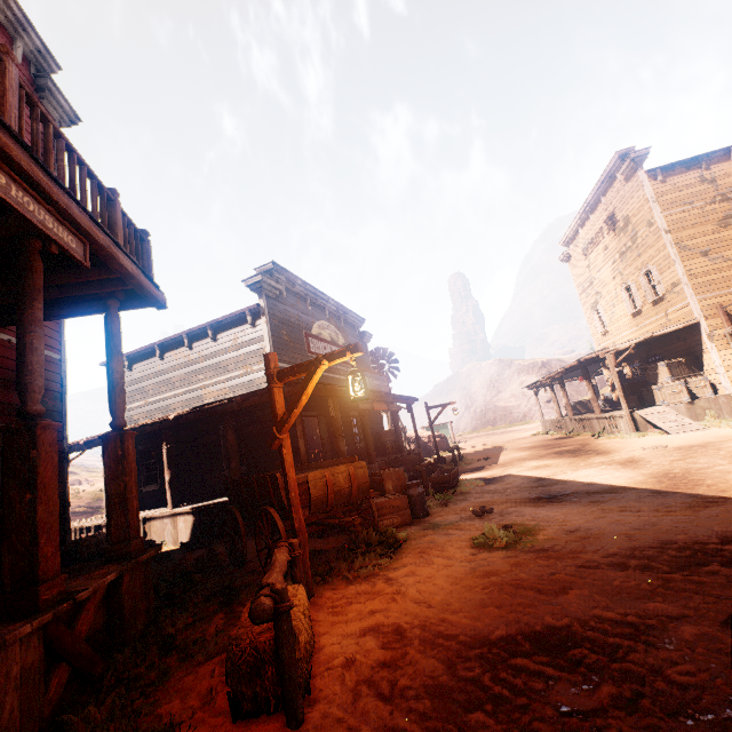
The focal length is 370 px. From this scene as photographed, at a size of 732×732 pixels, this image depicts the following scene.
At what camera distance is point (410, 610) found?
3.96 metres

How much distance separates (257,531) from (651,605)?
17.7ft

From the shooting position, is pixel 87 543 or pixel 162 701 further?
pixel 87 543

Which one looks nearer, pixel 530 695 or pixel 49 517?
pixel 530 695

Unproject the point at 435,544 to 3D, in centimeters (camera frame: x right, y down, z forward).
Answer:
(114, 296, 605)

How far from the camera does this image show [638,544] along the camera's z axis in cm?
448

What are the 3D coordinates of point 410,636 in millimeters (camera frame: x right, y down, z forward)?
(416, 2554, 3455)

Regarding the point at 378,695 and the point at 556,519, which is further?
the point at 556,519

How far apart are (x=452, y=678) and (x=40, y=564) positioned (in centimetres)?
362

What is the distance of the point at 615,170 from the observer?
1817 centimetres

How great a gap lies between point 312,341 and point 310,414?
3.49 m

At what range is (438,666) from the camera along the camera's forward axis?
2.96 m

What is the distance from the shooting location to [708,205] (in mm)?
15781

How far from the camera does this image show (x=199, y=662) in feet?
12.3

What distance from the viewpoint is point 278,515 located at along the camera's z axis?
226 inches

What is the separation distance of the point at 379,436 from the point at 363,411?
16.8 ft

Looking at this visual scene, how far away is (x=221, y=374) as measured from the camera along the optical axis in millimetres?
13164

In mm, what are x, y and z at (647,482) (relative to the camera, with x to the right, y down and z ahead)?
(5693, 2344, 7391)

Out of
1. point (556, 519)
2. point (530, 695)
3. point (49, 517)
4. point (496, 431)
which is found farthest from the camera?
point (496, 431)

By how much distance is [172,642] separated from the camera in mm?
4273

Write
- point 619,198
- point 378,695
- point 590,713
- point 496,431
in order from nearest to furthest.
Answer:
point 590,713
point 378,695
point 619,198
point 496,431

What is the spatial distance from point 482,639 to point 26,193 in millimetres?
5538

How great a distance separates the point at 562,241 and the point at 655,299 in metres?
9.89
